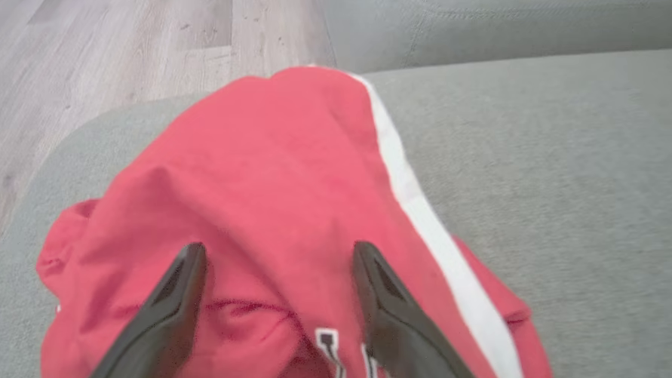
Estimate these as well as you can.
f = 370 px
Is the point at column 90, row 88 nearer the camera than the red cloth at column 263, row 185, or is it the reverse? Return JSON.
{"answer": "red cloth at column 263, row 185"}
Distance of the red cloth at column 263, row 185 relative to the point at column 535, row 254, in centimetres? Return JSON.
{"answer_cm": 16.0}
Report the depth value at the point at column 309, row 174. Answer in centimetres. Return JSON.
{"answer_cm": 13.0}
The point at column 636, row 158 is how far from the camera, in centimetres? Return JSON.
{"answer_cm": 25.9}
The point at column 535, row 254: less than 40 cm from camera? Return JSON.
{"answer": true}
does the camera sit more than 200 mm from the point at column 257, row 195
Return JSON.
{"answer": false}
